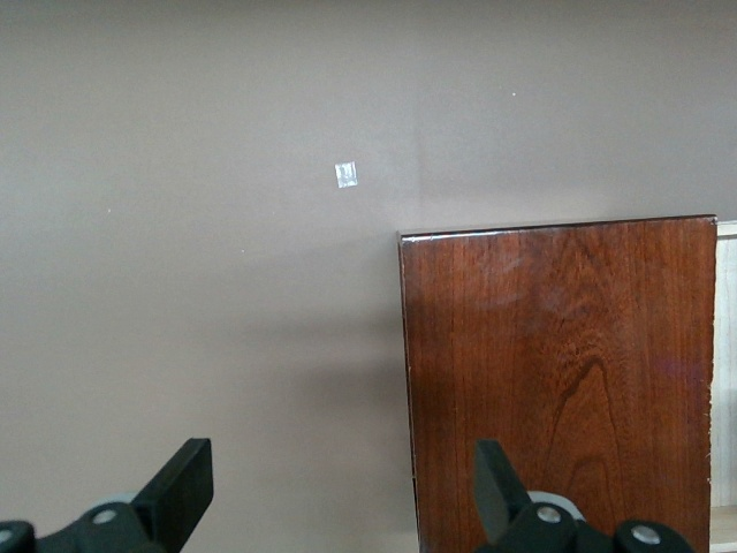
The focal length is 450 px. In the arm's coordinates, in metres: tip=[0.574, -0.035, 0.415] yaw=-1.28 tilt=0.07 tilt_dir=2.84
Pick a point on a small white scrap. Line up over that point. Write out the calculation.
Small white scrap: pixel (347, 175)
Where the gripper would land: (377, 281)
Offset right in the picture ≈ -0.037 m
Offset up in the picture ≈ 0.134 m
Picture right, in the arm's axes = (cos(yaw), sin(yaw)) = (cos(-1.28), sin(-1.28)) = (0.287, -0.958)
Picture up, in the arm's axes = (-sin(yaw), cos(yaw)) = (0.958, 0.287)
Move = offset right × picture right + offset up × picture up = -0.037 × (0.287, -0.958) + 0.134 × (0.958, 0.287) = (0.118, 0.074) m
Goal = tip + move = (0.574, -0.035) + (0.118, 0.074) = (0.692, 0.039) m
Length of the move = √(0.118² + 0.074²) = 0.139 m
Lined up already (within 0.02 m)? 0.139 ≥ 0.02, so no
